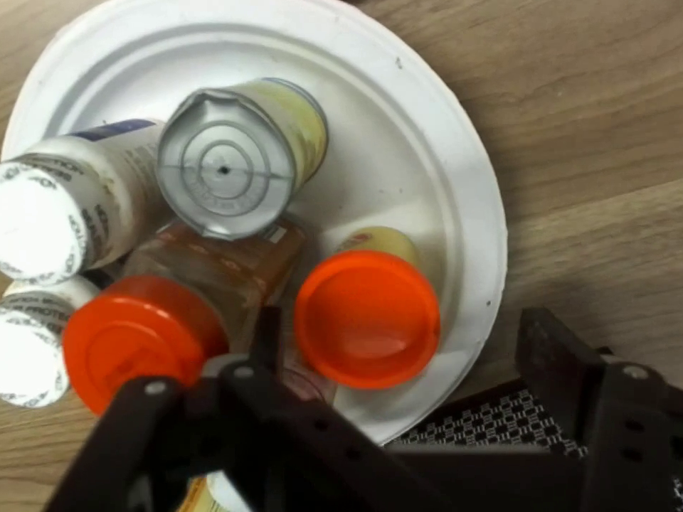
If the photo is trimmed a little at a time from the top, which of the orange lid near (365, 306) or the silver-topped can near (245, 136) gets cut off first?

the silver-topped can

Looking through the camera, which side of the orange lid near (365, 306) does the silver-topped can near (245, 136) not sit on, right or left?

right

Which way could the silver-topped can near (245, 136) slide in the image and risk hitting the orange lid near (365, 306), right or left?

right

